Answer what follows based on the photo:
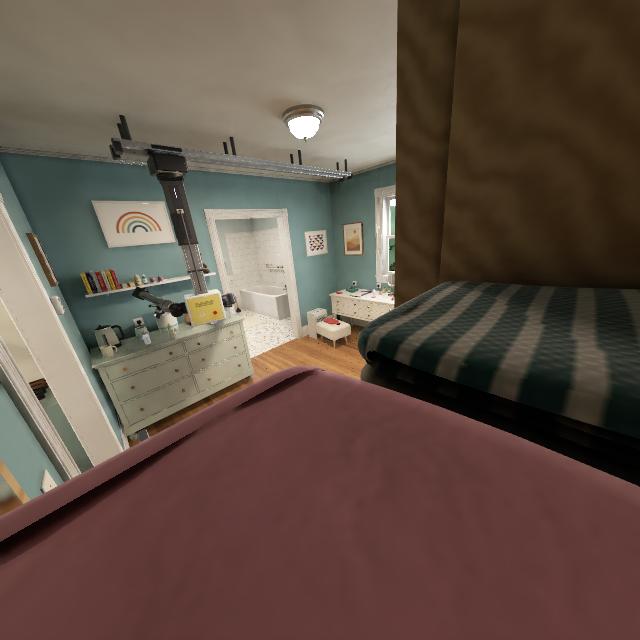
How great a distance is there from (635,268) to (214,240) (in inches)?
133.56

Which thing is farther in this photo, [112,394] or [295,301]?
[295,301]

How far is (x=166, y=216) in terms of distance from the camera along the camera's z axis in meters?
2.635

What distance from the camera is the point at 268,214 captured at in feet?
11.439

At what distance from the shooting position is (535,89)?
207 millimetres

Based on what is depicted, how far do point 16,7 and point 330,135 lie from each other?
1.931 metres

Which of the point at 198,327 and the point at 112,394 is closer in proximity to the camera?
the point at 112,394

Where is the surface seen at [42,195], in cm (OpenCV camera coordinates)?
(-235.0, -105.5, 203.4)

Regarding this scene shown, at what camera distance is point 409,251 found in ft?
1.168

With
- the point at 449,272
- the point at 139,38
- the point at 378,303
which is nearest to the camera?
the point at 449,272

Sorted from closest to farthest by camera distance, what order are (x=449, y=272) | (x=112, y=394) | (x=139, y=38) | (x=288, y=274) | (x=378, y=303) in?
(x=449, y=272)
(x=139, y=38)
(x=112, y=394)
(x=378, y=303)
(x=288, y=274)

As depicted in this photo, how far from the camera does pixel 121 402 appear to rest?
222.6 cm

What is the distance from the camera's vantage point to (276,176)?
3469mm

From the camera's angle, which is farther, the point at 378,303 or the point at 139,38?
the point at 378,303

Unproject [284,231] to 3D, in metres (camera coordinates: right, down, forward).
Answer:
(-0.551, -1.372, 3.724)

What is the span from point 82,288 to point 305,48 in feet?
8.798

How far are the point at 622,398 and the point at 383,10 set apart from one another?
5.350ft

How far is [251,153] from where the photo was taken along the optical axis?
2515 mm

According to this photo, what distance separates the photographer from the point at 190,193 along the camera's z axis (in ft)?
9.112

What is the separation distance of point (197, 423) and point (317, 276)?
4389 mm

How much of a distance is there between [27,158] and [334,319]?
3.549 meters

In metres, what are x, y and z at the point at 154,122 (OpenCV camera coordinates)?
(-1.182, -1.411, 1.716)

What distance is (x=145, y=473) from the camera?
7.2cm
